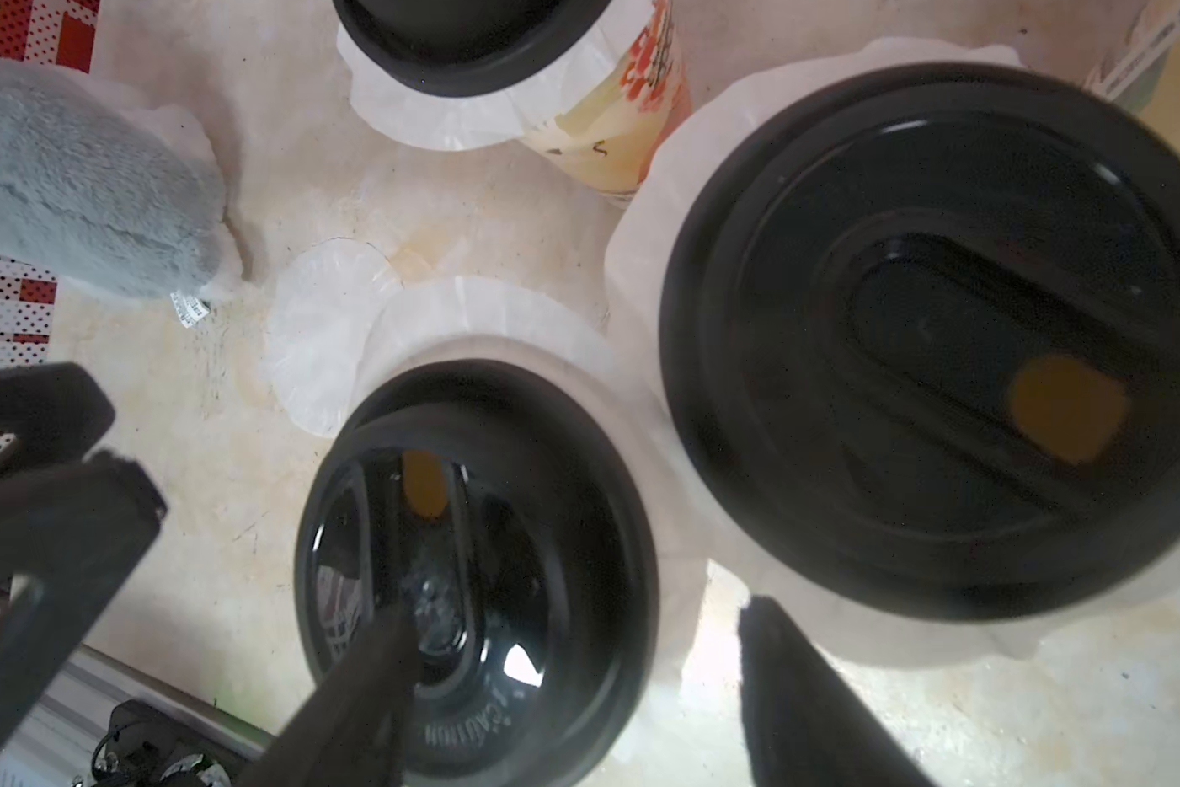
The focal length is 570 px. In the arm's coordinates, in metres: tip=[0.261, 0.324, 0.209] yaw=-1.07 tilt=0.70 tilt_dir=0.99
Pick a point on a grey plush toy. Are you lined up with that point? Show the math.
Grey plush toy: at (19, 182)
Spot straight below the gripper: (599, 628)
Offset right in the image ≈ -0.364 m
Offset up in the image ≈ 0.157 m
Image right, in the arm's axes = (cos(yaw), sin(yaw)) = (cos(-1.07), sin(-1.07)) = (0.480, -0.877)
Image up, in the arm's axes = (-sin(yaw), cos(yaw)) = (0.877, 0.480)
Move = offset right · image right + offset up · image up = -0.364 · (0.480, -0.877) + 0.157 · (0.877, 0.480) = (-0.037, 0.395) m
Target = tip + move = (0.261, 0.324) + (-0.037, 0.395) = (0.224, 0.719) m
Distance to move = √((-0.037)² + 0.395²) = 0.397 m
Lined up (within 0.02 m)? 0.397 ≥ 0.02, so no
